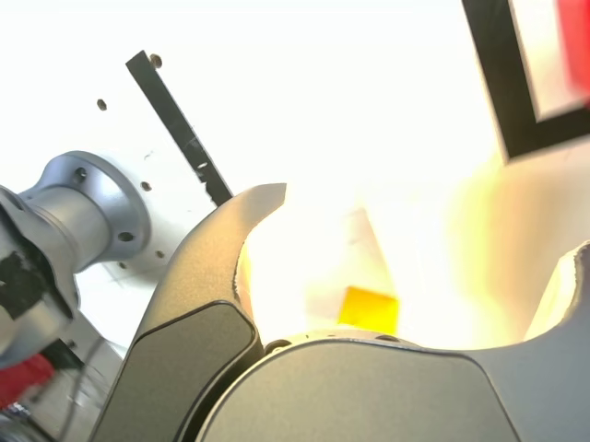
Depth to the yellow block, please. About 25.6 cm.
